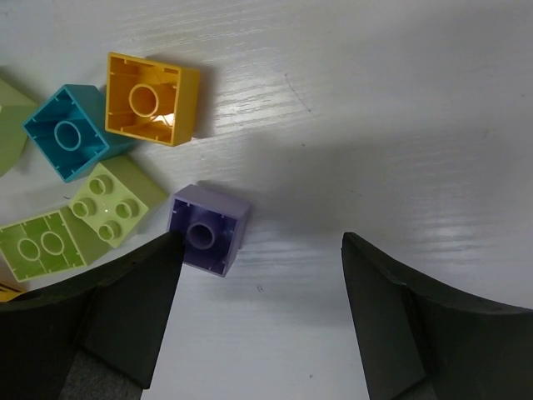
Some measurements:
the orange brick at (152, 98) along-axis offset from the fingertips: 3.8 centimetres
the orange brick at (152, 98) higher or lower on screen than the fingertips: Higher
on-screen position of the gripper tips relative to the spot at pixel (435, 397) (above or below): Above
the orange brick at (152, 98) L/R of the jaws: Left
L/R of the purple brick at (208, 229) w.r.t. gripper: Left
